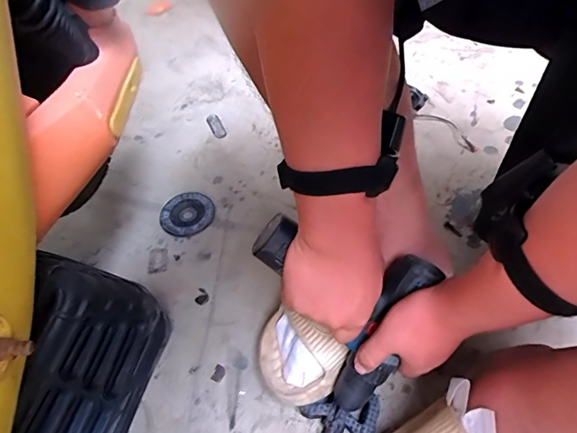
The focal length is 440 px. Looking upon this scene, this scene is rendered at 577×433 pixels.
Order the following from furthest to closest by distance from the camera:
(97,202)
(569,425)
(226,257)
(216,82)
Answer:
(216,82)
(97,202)
(226,257)
(569,425)

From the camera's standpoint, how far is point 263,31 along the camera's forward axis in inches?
10.68

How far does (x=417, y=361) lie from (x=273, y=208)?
375mm

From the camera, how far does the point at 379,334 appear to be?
1.375 ft

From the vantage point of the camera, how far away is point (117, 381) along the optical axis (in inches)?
18.23

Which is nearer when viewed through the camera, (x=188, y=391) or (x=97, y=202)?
(x=188, y=391)

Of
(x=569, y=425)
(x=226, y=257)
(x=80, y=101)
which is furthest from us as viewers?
(x=226, y=257)

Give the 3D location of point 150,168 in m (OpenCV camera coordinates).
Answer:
(-0.259, -0.090, 0.820)

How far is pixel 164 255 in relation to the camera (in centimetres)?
68.6

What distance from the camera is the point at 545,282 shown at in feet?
0.943

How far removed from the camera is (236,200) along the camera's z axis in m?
0.749

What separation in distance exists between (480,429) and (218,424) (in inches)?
11.52

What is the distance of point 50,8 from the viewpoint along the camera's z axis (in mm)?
418

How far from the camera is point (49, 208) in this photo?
0.424 m

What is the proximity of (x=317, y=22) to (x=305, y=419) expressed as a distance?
44.1cm

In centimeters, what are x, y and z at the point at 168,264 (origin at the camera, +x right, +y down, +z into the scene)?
(-18.4, 7.4, 67.4)

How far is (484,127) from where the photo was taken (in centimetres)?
81.3

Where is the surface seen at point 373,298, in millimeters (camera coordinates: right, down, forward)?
(76, 73, 395)

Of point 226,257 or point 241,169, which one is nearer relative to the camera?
point 226,257

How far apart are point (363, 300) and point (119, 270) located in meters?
0.428

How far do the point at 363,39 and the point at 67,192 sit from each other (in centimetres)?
32.6

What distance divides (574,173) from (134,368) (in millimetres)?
457

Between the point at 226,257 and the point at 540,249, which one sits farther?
the point at 226,257
